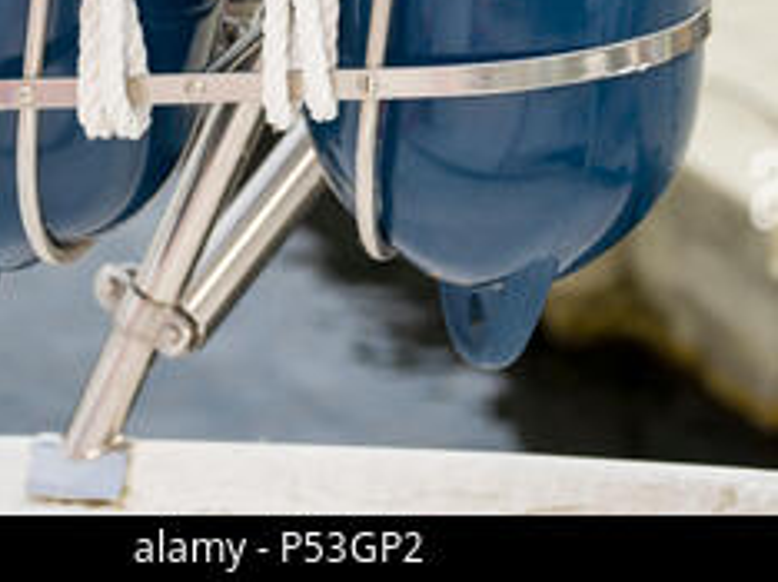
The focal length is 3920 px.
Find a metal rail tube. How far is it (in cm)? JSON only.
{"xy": [164, 274], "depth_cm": 202.9}
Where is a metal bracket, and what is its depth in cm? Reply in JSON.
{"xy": [78, 473], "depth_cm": 213.4}
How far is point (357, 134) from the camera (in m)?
1.798
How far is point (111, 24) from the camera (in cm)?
177.9
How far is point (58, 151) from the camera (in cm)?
182.9
